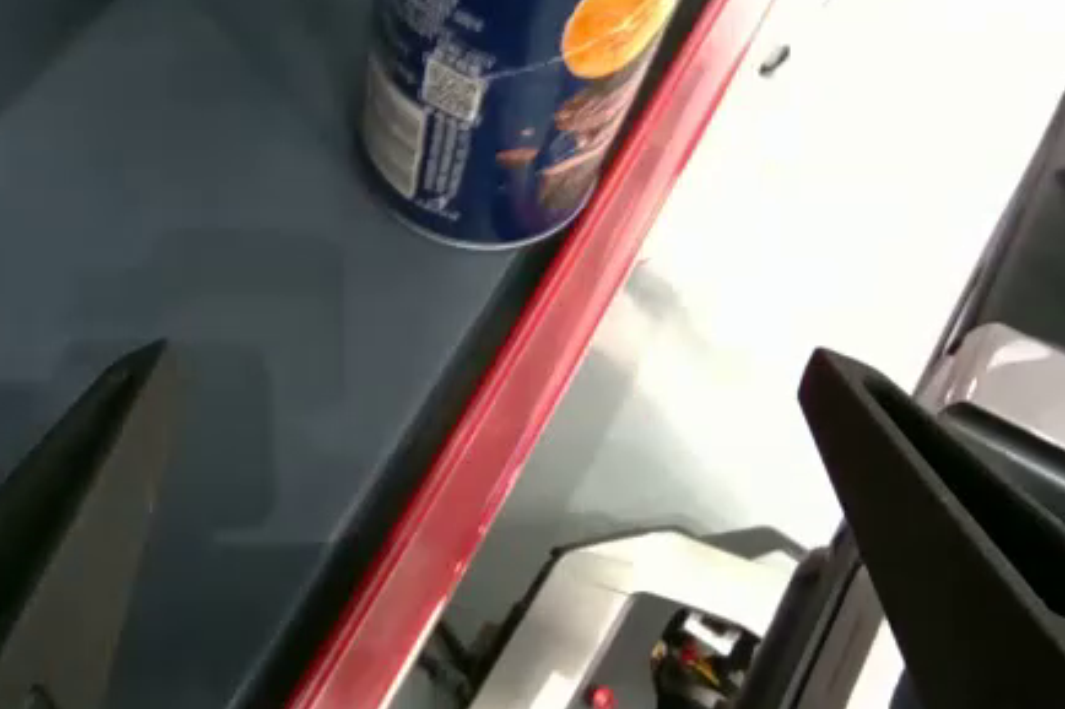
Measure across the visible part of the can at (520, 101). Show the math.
Actual size ≈ 5.9 cm
Edge pixels: (366, 101), (631, 101)
Apparent size = 631 − 366 = 265 px
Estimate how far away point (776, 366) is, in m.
1.182
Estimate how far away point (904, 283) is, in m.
1.299
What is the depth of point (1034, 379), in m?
0.374
